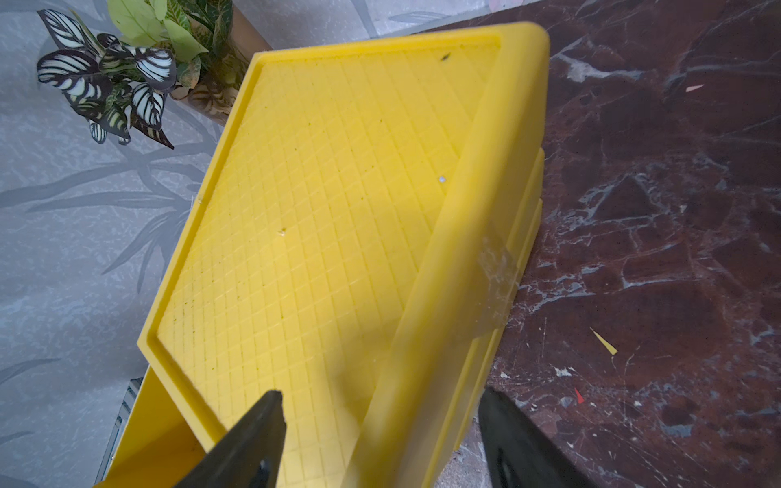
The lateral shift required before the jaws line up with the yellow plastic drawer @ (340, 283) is 18 millimetres left.
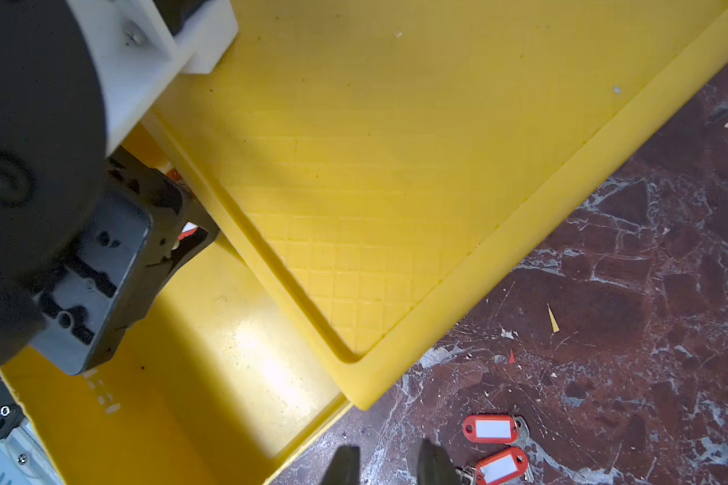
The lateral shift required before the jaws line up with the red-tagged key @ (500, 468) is 100 millimetres right.
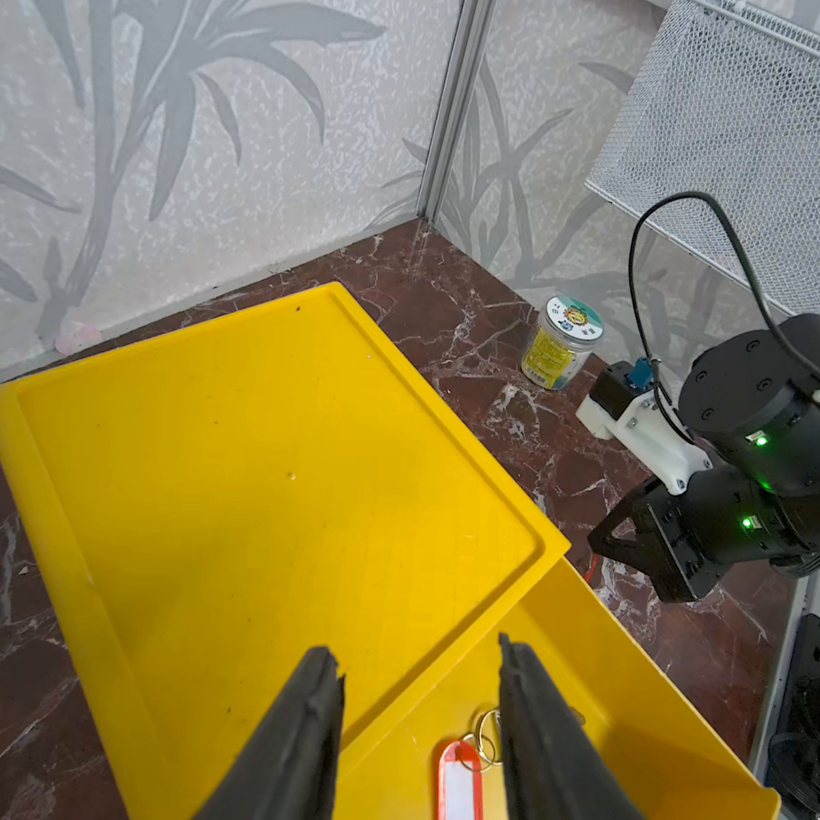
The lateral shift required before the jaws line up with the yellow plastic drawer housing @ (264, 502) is 67 millimetres left.
